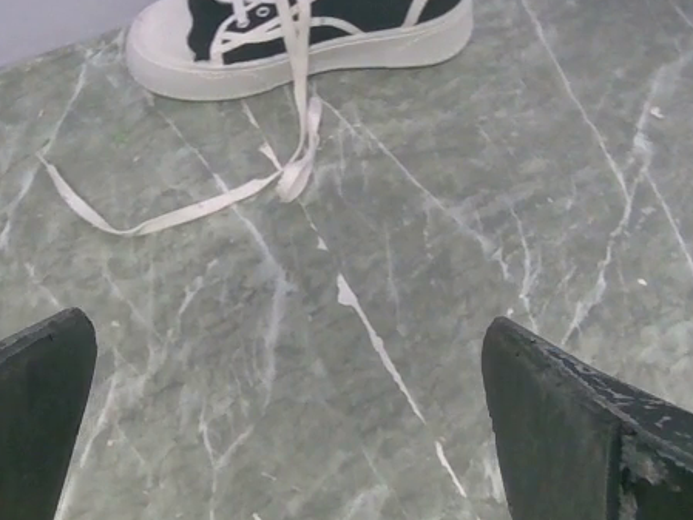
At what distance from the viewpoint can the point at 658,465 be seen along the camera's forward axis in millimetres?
77

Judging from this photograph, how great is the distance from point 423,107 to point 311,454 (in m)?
0.26

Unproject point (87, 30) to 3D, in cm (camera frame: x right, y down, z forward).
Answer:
(-20.1, -17.8, 50.1)

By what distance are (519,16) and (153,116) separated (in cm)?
29.2

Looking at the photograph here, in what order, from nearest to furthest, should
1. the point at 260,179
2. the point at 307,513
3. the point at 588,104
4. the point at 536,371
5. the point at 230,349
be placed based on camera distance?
the point at 536,371
the point at 307,513
the point at 230,349
the point at 260,179
the point at 588,104

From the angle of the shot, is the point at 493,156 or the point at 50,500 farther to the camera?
the point at 493,156

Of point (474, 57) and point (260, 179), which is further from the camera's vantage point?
point (474, 57)

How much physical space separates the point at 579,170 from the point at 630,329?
0.378 feet

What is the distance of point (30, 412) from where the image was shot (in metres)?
0.11

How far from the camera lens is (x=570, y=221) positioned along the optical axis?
43.0 cm

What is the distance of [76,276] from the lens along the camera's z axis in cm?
40.2

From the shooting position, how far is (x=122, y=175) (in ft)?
1.45

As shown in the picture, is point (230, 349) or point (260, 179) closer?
point (230, 349)

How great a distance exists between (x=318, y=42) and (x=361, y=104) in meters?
0.06

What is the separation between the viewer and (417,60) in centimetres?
48.2

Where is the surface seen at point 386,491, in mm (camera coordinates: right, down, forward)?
(20, 119, 346)

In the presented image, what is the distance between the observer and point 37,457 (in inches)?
4.67

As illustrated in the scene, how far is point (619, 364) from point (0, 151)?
42.1cm

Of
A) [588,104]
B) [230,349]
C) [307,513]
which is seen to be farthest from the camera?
[588,104]

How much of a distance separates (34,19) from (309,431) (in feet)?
1.18

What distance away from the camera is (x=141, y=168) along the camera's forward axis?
1.458 ft

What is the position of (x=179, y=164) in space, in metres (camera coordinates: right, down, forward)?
(-0.113, -0.065, 0.446)

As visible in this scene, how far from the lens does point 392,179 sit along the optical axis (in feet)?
1.46
